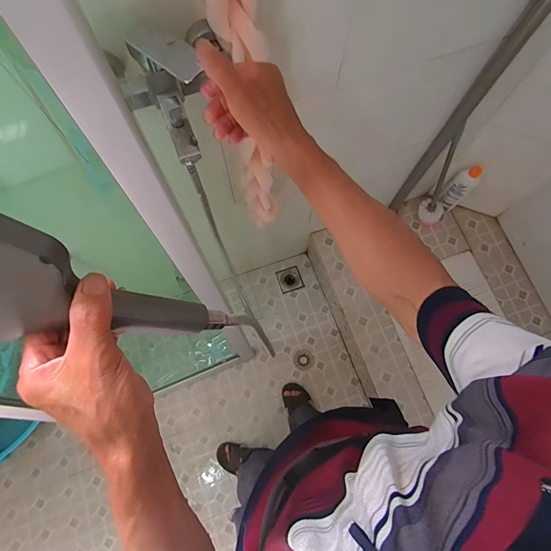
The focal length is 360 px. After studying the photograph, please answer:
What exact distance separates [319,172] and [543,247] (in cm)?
110.8

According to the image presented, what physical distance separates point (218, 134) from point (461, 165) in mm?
1080

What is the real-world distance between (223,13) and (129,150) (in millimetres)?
183

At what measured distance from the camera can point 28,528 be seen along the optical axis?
1.241 metres

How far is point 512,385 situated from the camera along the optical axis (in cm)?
25.5

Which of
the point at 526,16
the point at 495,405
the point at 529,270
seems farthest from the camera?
the point at 529,270

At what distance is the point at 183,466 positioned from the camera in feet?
4.233

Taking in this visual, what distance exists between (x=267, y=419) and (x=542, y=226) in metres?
1.112

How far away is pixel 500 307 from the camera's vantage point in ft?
4.030

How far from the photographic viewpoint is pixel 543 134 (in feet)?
2.890

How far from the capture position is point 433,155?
1024 mm

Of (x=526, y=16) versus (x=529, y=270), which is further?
(x=529, y=270)

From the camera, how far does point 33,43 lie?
0.276 metres

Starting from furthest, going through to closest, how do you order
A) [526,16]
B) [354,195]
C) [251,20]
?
[526,16], [251,20], [354,195]

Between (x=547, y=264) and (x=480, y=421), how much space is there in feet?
3.726

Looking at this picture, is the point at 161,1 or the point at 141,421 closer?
the point at 141,421

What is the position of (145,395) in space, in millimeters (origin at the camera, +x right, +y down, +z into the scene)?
(-102, 94, 278)

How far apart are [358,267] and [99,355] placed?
286 millimetres

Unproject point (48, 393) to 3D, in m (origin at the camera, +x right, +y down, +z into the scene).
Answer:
(-0.154, 0.080, 0.241)

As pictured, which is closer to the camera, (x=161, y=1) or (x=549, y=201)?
(x=161, y=1)

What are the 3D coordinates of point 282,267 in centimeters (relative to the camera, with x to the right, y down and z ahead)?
(3.0, -3.2, 151.2)

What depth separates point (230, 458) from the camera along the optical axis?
1.272 meters

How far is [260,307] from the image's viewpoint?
1.453m
